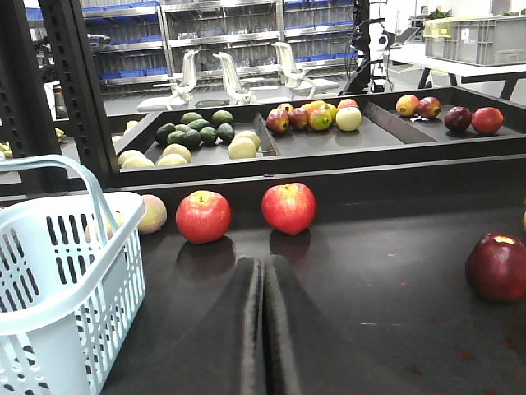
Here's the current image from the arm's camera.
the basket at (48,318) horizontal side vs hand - left
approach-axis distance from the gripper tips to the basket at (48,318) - 6.9 in
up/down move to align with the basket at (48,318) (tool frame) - down: 5.9 in
